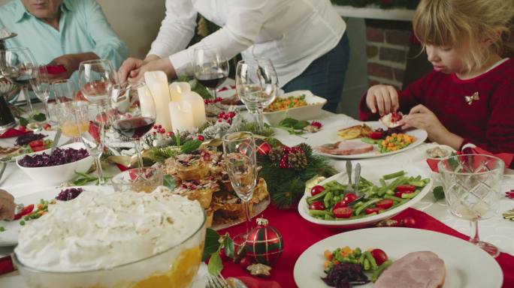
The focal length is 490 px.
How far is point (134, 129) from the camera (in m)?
1.29
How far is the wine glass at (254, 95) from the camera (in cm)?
144.8
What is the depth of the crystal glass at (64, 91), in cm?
178.8
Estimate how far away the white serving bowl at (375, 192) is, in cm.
104.0
